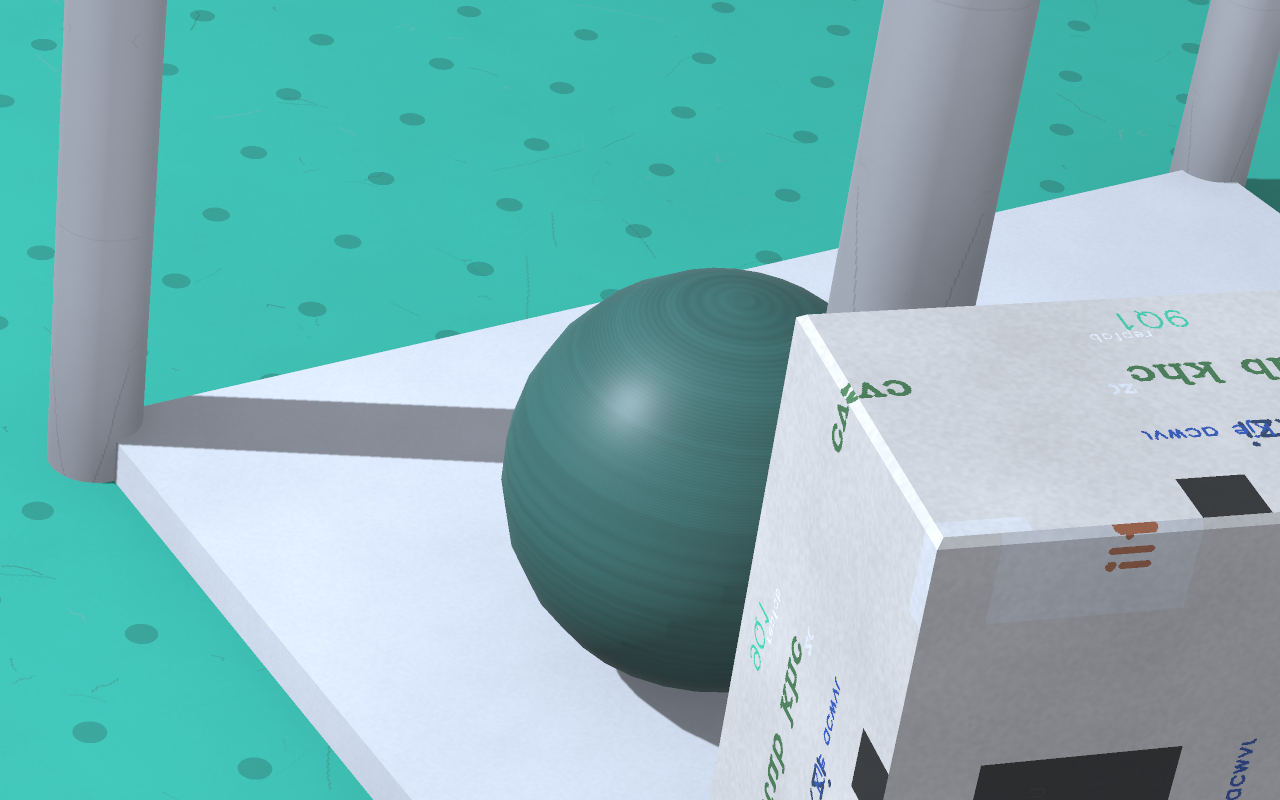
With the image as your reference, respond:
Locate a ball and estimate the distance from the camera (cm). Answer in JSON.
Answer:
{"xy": [653, 468], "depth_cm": 50.3}

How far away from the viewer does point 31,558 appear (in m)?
0.564

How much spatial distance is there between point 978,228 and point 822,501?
0.045 meters

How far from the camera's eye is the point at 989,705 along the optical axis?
1.064 feet

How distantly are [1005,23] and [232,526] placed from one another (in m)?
0.245

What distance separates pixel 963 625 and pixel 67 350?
0.285 m

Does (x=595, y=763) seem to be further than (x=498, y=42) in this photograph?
No

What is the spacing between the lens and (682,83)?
28.99 inches

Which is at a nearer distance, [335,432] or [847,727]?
[847,727]

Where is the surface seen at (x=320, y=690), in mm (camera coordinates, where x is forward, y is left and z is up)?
(532, 50, -46)

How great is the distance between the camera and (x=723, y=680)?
1.711 feet

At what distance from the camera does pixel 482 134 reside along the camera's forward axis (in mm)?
706

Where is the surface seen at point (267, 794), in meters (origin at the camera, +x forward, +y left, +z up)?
(0.522, 0.057, -0.061)

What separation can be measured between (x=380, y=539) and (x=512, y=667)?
0.127 feet

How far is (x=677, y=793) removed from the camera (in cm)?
52.2

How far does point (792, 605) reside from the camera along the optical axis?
0.348m

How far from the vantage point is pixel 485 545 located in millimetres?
570

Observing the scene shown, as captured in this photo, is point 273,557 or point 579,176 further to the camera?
point 579,176
